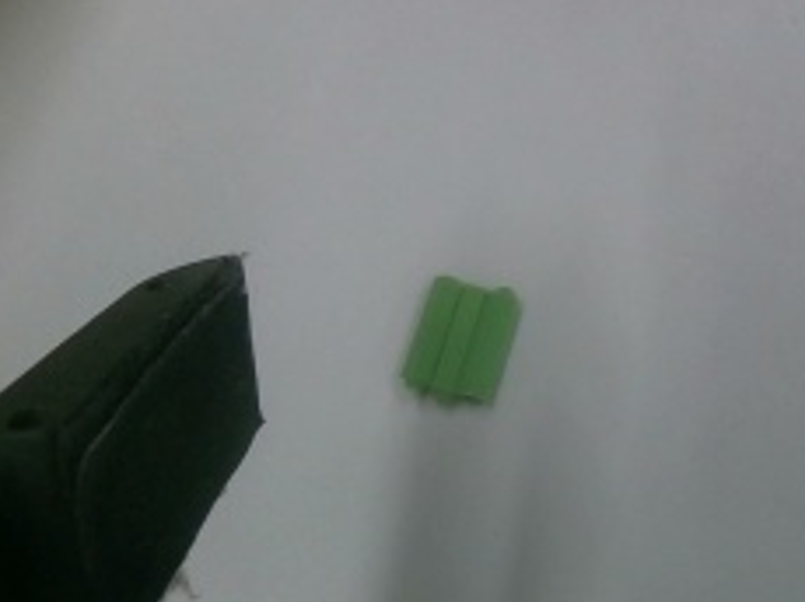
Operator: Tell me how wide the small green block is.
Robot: 19 mm
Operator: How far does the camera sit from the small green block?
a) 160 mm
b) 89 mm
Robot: a
